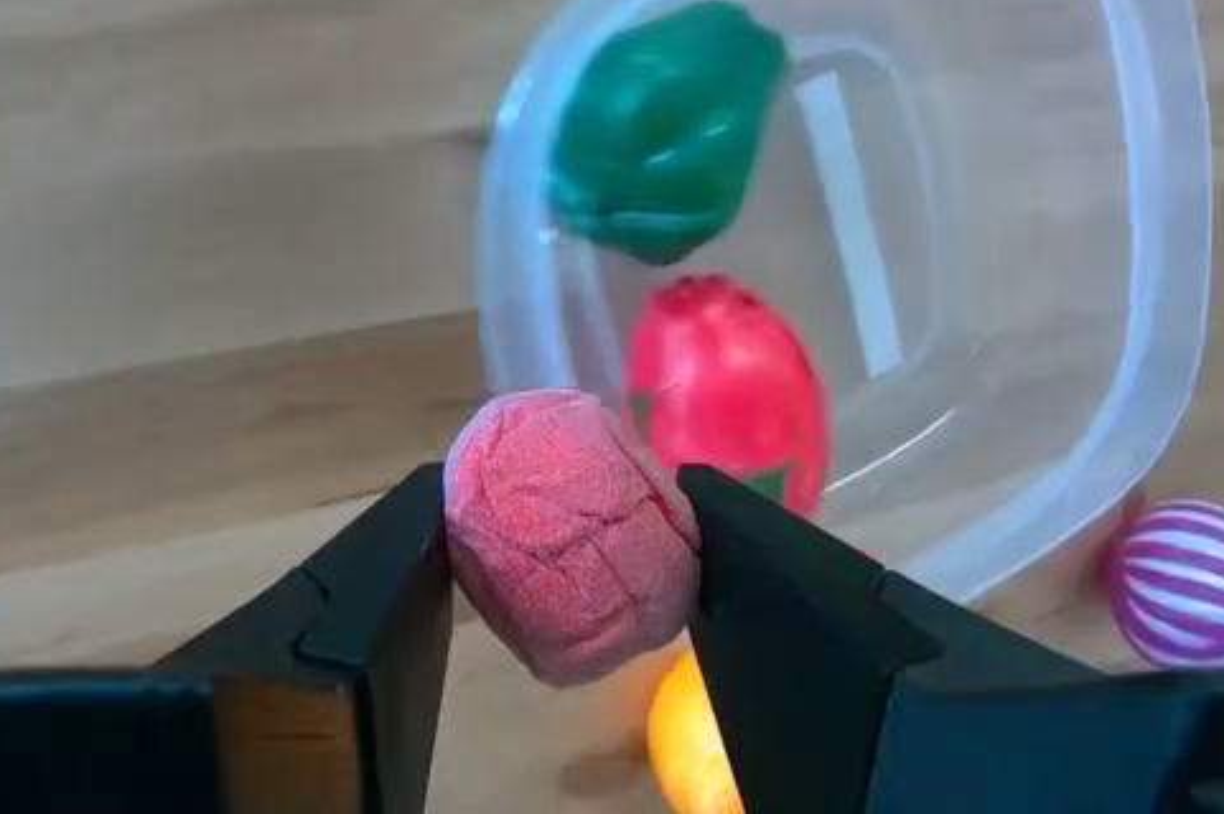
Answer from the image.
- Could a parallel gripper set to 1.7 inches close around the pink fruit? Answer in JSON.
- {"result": true}
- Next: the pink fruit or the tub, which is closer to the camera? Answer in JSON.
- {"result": "pink fruit"}
